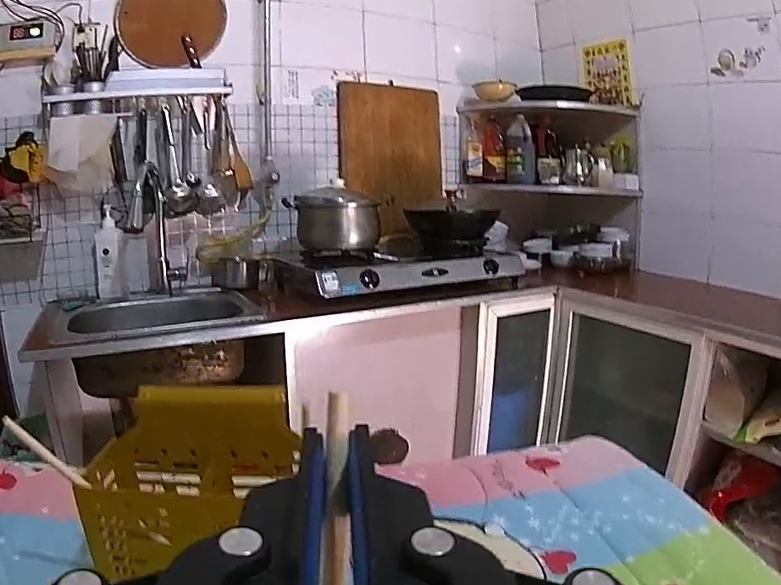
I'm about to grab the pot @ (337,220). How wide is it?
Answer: My estimate is 24.9cm.
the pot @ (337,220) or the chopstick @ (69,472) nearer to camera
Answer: The chopstick, I think.
